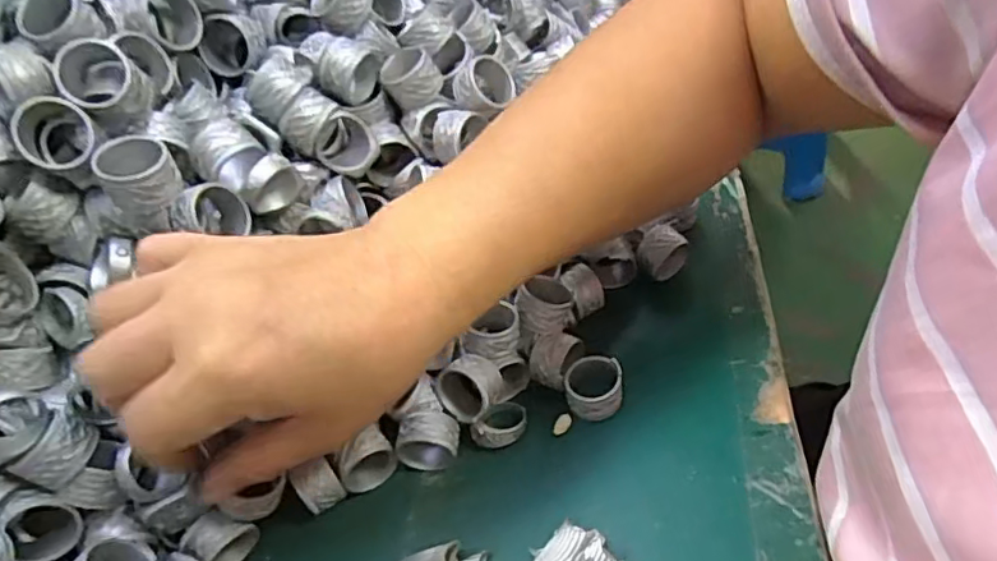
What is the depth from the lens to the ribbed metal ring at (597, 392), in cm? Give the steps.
Opposite edges: (593, 354), (593, 422)
Real size parallel to the image plane ≈ 3.3 cm
Size in the image = 422 − 354 = 68 px
Focal length ≈ 720 px
Distance = focal length × real size / size in the image = 720 × 3.3 / 68 = 34.9 cm
